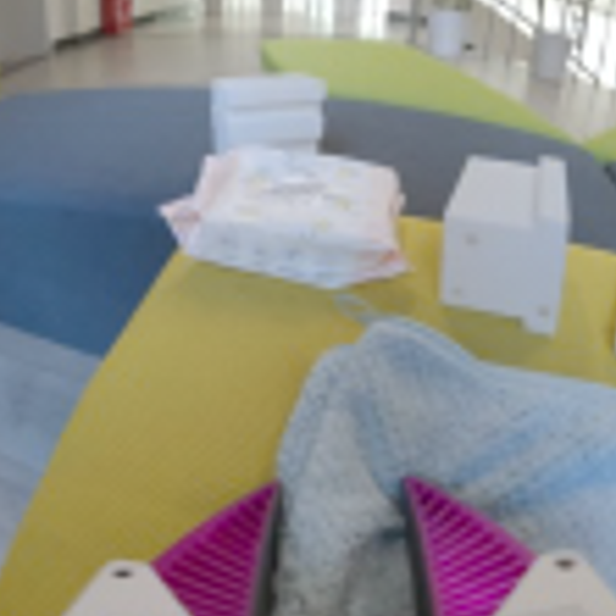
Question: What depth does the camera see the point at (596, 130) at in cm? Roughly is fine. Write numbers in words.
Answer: Two hundred thirty-six centimetres.

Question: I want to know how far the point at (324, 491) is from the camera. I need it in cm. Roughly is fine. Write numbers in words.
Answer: Seventeen centimetres.

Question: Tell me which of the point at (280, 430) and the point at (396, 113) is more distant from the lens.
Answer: The point at (396, 113).

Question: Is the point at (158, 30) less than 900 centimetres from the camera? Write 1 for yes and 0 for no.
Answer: 1

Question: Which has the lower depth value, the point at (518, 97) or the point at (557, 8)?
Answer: The point at (518, 97).

